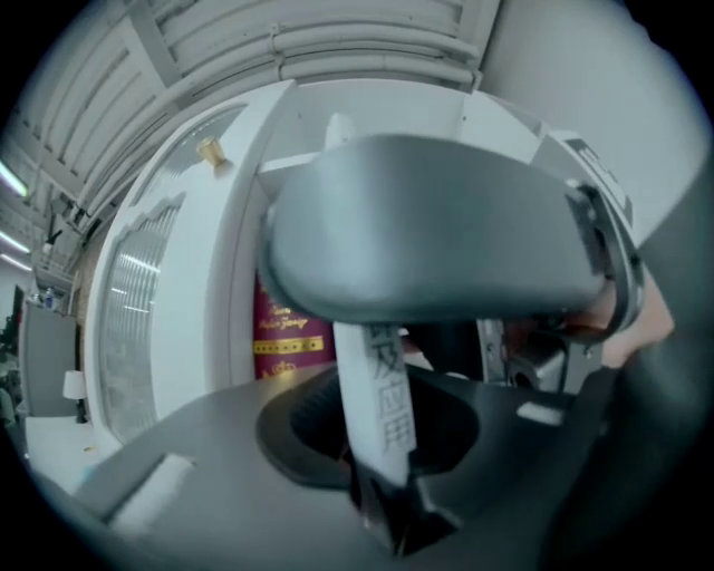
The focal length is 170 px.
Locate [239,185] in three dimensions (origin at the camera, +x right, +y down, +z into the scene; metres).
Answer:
(-0.087, -0.067, 0.097)

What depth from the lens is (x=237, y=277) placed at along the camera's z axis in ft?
0.303

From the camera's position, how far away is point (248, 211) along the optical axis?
10.8cm

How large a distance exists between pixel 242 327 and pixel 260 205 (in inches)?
3.96

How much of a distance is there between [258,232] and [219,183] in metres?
0.050

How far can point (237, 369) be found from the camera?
0.252ft

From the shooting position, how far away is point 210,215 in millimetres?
85

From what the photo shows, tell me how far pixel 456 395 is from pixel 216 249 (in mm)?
140

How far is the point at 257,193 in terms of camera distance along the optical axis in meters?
0.121

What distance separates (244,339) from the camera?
0.091m

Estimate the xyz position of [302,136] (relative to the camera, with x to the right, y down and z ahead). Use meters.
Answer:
(-0.123, -0.309, 0.291)

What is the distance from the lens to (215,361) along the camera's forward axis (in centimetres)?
6.4

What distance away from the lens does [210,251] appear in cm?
7.7

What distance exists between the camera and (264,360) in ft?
0.308

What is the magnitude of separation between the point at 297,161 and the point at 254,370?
167 mm

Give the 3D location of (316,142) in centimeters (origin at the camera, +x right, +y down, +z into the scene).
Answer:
(-10.8, -34.1, 34.6)

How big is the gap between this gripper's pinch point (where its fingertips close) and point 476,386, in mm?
68
